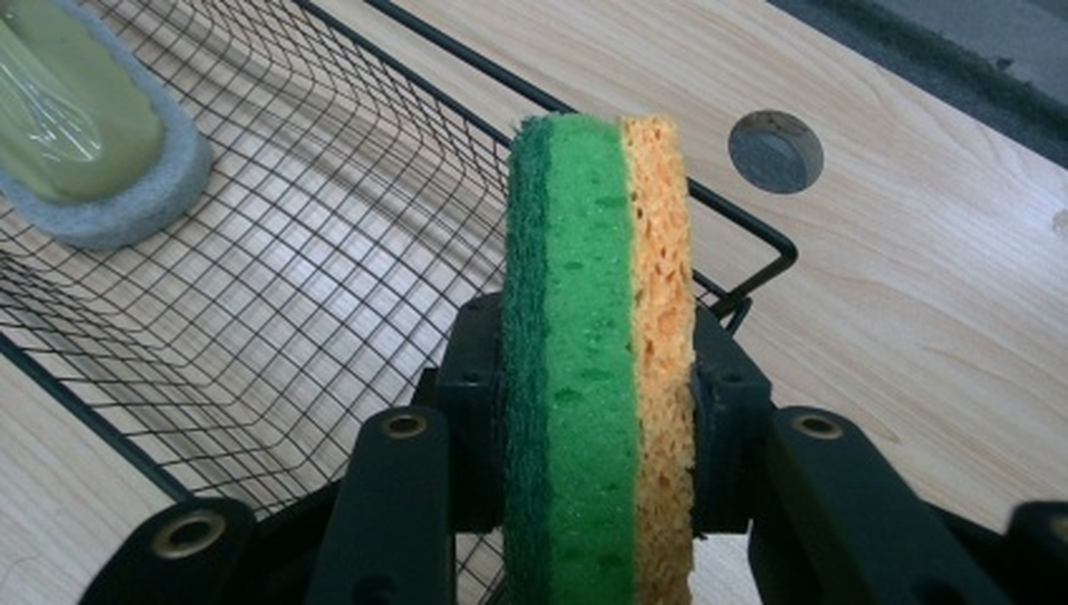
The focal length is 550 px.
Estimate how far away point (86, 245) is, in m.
0.237
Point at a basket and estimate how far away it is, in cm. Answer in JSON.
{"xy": [225, 339], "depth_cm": 23.6}
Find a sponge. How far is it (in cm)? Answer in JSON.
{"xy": [598, 303], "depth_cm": 7.6}
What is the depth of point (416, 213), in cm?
25.6
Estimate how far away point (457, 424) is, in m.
0.078
